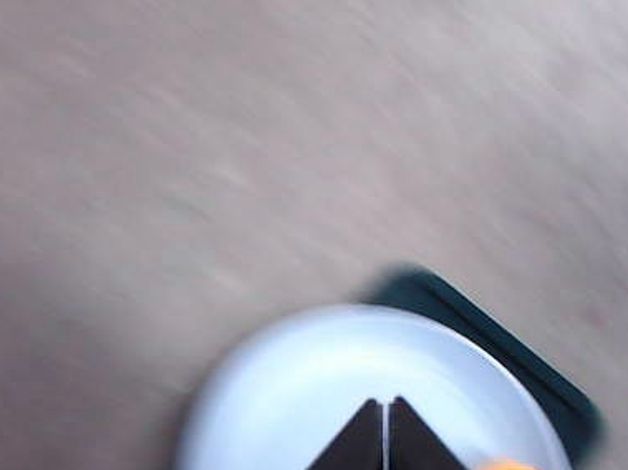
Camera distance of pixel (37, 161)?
54.2cm
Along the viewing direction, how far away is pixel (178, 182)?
54.0cm
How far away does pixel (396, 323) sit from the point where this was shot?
45.7cm
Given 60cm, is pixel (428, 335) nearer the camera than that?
Yes
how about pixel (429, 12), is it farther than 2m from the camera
No
